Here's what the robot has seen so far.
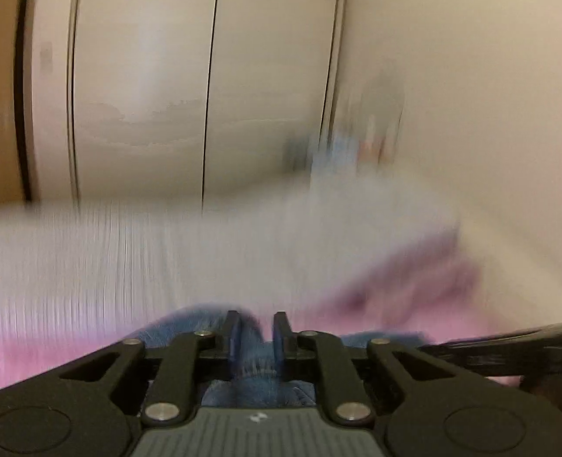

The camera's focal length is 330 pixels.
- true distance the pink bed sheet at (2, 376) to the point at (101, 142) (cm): 152.2
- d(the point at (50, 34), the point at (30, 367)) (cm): 178.2
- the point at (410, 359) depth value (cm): 8.4
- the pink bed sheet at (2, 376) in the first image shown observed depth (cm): 51.7
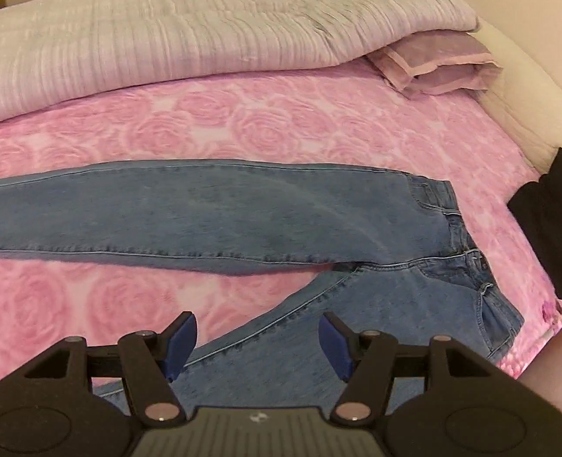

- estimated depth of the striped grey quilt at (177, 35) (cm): 57.7
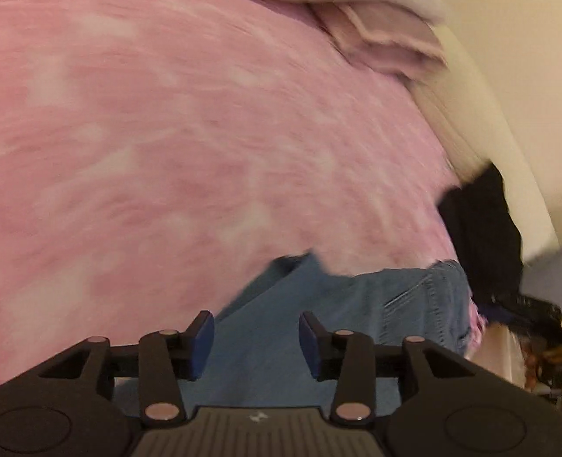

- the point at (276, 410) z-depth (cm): 6.0
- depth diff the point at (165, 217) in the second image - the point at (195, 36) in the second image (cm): -14.4
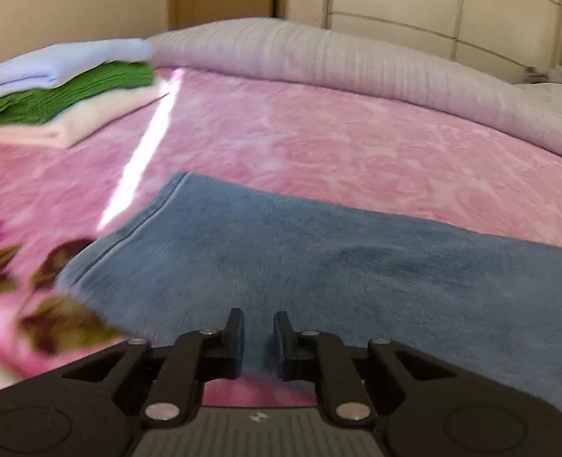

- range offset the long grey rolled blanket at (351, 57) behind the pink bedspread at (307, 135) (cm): 23.0
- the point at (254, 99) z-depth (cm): 58.7
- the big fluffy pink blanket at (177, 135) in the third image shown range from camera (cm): 29.4
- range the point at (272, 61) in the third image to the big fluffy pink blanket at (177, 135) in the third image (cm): 26.7
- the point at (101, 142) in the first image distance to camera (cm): 169.0
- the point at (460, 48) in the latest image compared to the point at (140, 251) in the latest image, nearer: point at (140, 251) in the latest image
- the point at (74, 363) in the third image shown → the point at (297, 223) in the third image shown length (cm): 29.0
